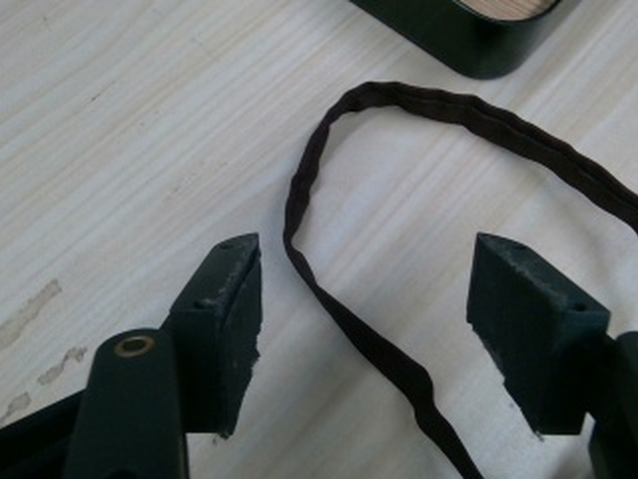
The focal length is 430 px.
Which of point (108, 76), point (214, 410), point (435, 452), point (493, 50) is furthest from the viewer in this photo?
point (108, 76)

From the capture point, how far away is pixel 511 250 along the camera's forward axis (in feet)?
0.29

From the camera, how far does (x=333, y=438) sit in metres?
0.14

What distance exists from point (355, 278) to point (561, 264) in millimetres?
70

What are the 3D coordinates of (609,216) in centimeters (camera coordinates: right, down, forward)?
(10.2, -0.8, 14.9)

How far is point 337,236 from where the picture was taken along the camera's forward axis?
155mm

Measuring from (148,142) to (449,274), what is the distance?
126 millimetres

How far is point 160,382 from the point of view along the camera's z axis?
0.06 m

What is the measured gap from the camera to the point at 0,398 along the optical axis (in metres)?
0.15

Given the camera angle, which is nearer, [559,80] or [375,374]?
[375,374]

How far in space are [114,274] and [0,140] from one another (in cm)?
8.1

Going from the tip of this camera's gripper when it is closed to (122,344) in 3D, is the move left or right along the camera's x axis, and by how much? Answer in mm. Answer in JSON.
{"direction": "left", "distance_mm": 44}

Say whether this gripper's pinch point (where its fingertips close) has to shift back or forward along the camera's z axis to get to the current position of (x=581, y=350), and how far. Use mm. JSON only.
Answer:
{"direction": "back", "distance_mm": 43}

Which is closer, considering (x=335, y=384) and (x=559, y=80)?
(x=335, y=384)

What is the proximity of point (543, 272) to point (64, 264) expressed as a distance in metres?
0.16

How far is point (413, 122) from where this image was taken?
0.17m

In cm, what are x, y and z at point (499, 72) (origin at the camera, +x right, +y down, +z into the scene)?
(7.0, -6.4, 16.5)

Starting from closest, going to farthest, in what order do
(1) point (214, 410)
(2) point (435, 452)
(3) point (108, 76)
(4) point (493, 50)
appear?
(1) point (214, 410) < (2) point (435, 452) < (4) point (493, 50) < (3) point (108, 76)

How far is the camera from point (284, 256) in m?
0.15

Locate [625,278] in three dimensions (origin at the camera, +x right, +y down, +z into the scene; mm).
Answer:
(103, 13, 143)

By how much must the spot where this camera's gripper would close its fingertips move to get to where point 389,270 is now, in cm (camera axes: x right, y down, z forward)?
(1.2, 0.4, 3.7)

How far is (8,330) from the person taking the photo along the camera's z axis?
0.15 meters

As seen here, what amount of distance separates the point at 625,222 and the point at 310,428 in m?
0.13

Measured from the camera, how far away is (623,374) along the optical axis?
0.06 meters

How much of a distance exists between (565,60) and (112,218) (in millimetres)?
187

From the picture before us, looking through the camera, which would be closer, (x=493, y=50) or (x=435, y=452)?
(x=435, y=452)

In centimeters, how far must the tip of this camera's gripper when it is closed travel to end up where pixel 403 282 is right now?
4.0
